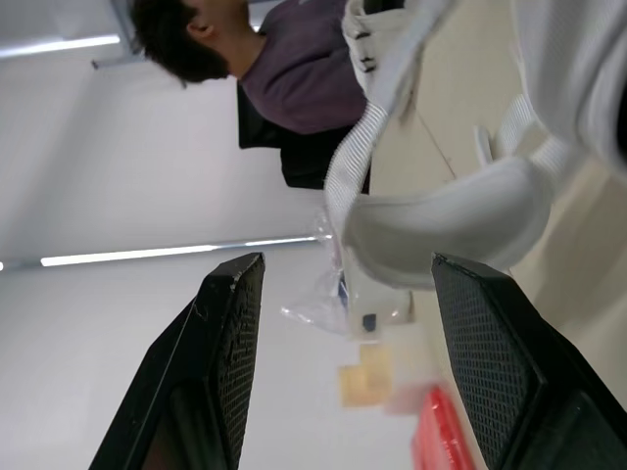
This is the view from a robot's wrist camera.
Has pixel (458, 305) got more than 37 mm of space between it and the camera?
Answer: Yes.
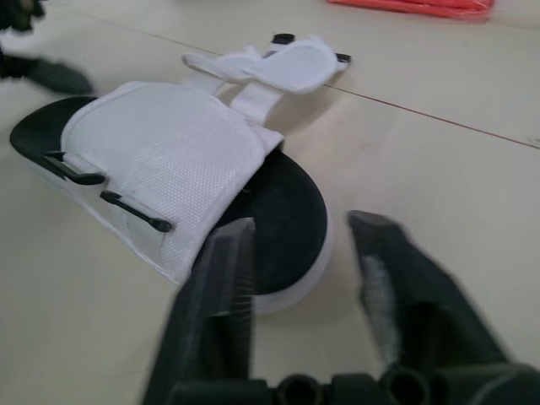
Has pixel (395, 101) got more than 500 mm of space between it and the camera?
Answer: No.
